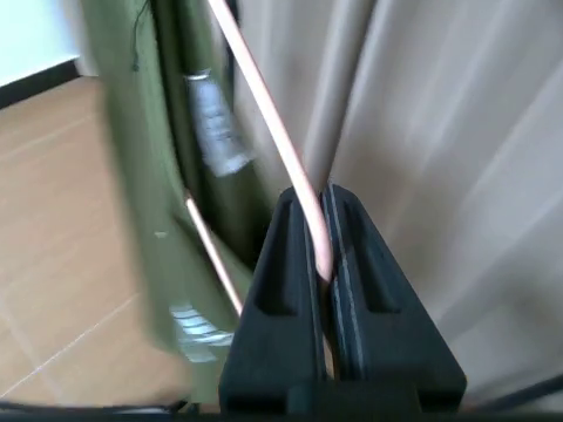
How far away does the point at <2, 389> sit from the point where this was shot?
Roughly 1002 millimetres from the viewpoint.

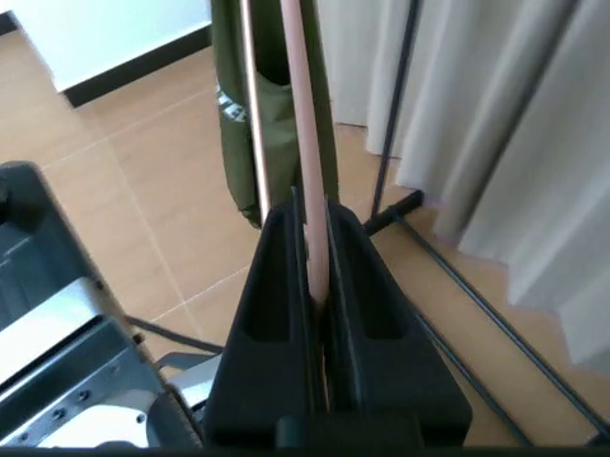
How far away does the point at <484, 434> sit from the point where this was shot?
Roughly 973 millimetres from the viewpoint.

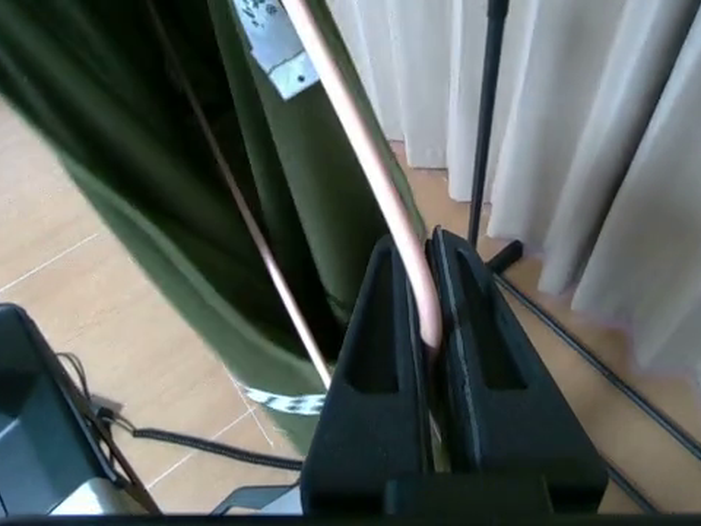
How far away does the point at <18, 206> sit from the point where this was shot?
Roughly 1689 millimetres from the viewpoint.

